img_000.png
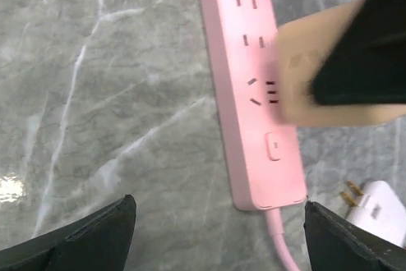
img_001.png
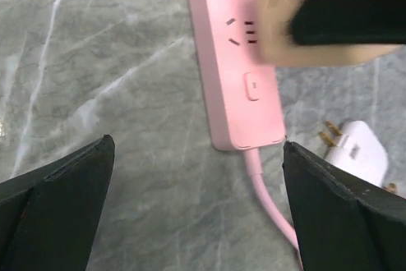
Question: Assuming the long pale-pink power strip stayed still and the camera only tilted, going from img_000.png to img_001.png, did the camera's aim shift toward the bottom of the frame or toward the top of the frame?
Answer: toward the bottom of the frame

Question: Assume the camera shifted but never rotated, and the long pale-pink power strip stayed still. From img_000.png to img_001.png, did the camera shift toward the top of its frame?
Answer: no

